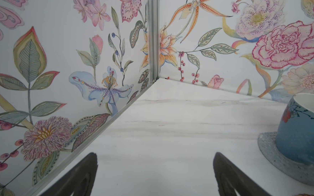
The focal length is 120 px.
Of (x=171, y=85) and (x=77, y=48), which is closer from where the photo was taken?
(x=77, y=48)

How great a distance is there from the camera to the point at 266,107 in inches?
15.07

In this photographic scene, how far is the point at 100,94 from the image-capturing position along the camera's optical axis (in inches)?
14.05

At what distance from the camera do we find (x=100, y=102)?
0.362 m

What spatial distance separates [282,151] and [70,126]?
0.466m

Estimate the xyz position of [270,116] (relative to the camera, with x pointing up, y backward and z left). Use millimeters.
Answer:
(-48, -347, -319)

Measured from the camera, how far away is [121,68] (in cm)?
40.8

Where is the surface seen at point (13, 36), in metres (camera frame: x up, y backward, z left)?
(0.090, -0.179, 0.223)

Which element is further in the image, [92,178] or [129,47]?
[129,47]

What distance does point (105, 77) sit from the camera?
35.8cm

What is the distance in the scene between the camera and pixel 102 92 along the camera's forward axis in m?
0.361

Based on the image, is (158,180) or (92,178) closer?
(92,178)

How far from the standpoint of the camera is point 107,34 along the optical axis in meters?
0.327

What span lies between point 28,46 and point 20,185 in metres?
0.242

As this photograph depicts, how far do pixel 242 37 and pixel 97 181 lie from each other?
0.552 meters

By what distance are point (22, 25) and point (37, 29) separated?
19mm

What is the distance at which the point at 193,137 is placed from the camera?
0.291 metres
